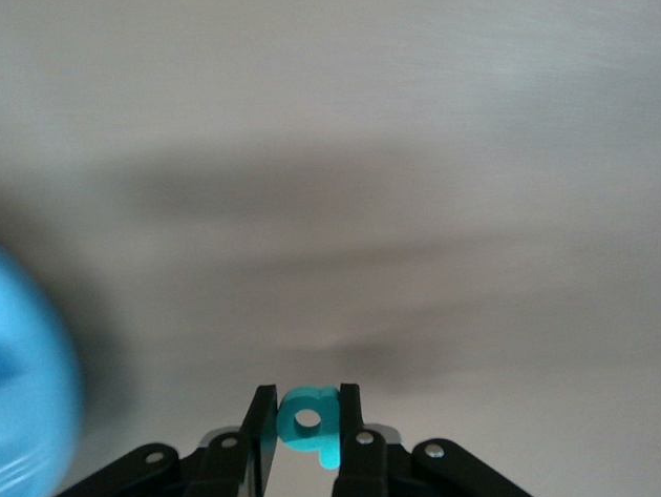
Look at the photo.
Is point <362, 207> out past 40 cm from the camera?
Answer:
no
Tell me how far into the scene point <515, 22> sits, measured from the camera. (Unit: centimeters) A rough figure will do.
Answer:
Depth: 14 cm.
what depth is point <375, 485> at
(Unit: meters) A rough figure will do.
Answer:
I'd estimate 0.09 m.
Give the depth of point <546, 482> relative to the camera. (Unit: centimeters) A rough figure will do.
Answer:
I'd say 20 cm.
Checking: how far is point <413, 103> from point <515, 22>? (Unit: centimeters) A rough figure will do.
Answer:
About 4 cm apart.
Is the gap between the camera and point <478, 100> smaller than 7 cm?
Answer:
no
